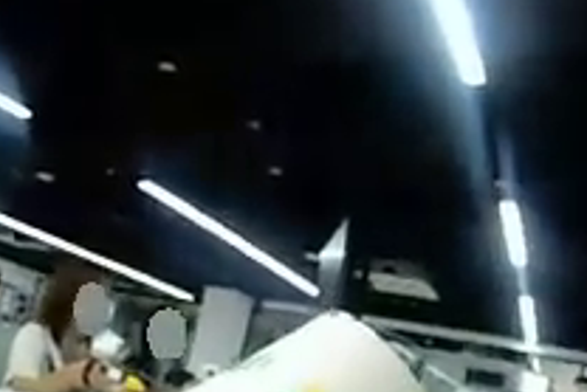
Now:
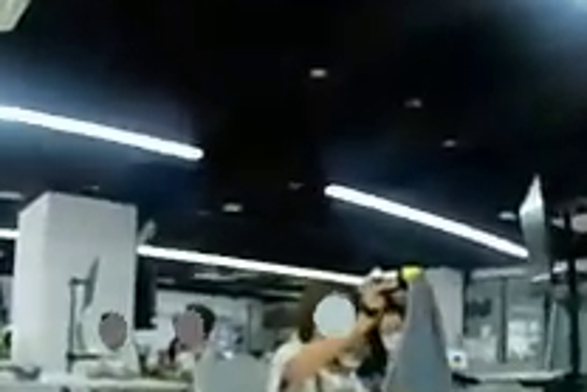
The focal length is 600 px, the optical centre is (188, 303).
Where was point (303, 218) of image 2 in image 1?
[111, 205]
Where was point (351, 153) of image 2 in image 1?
[173, 154]
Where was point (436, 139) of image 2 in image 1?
[262, 164]
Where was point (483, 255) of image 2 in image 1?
[277, 287]
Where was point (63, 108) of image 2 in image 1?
out of view
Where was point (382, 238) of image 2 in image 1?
[183, 245]
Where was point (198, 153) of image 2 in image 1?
[27, 114]
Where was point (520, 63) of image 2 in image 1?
[367, 116]
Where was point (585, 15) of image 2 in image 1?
[449, 90]
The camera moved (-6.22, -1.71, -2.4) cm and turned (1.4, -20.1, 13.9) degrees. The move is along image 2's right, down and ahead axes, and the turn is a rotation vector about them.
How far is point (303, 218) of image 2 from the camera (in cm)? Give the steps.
In image 1: (111, 205)
Lens distortion: small
Without the rotation = (111, 205) rotated by (-1.4, 20.1, -13.9) degrees = (302, 215)
Shift in y = 215 - 218 = -3 px, too small to triangulate
Depth ≈ 534.9 cm
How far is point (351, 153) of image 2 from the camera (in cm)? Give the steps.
In image 1: (173, 154)
Lens distortion: too large to triangulate
Depth ≈ 433.6 cm
